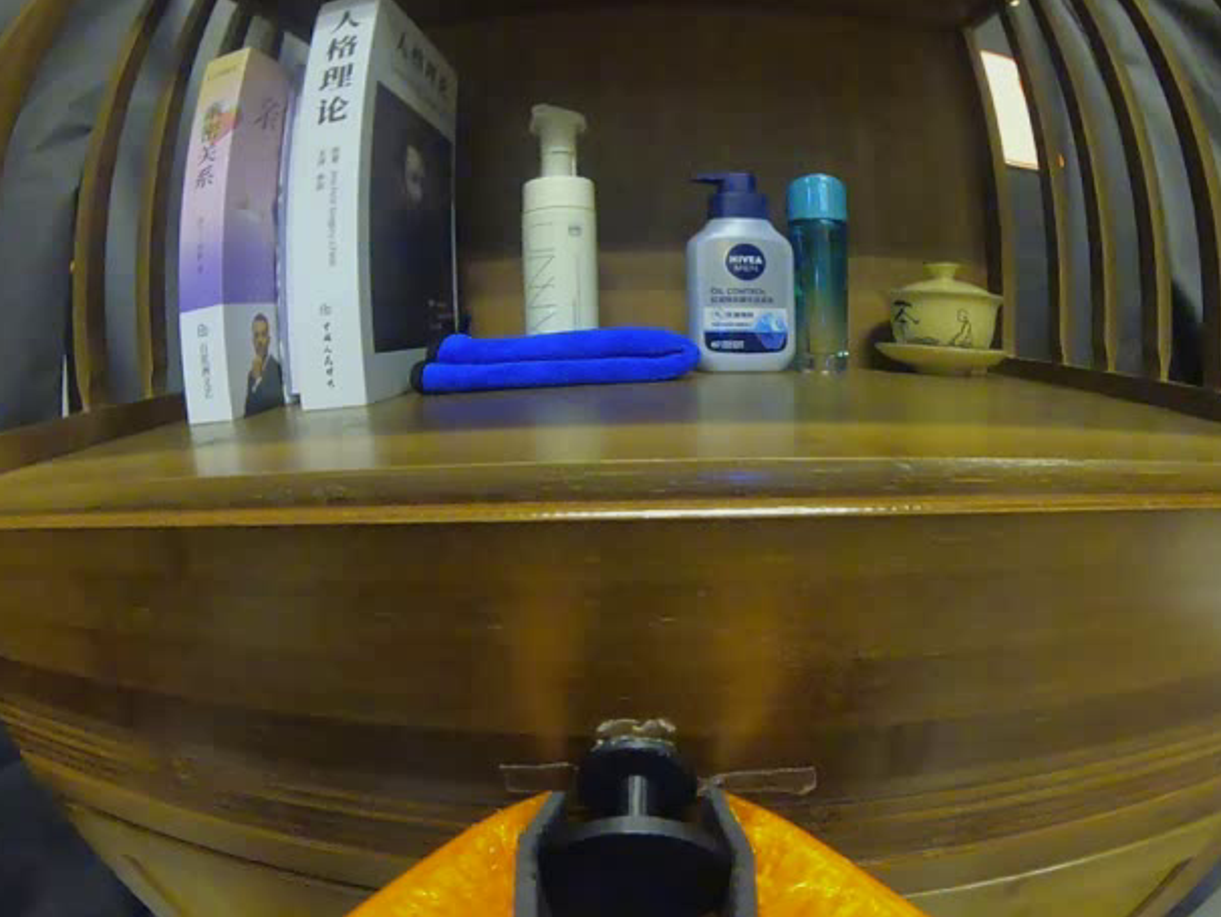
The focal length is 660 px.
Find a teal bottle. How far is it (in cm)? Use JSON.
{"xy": [819, 263], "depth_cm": 34.7}
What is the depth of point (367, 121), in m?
0.23
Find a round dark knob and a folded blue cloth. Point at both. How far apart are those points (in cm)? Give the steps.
Round dark knob: pixel (633, 859), depth ≈ 11.1 cm
Folded blue cloth: pixel (557, 359), depth ≈ 31.0 cm
Offset across the image ≈ 17.6 cm
Depth offset = 31.0 − 11.1 = 19.9 cm
Straight-line distance = √(offset across the image² + depth offset²) = √(17.6² + 19.9²) = 26.6 cm
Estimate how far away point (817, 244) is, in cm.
34.2
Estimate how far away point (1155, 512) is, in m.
0.12
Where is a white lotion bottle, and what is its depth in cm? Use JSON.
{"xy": [740, 285], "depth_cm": 33.8}
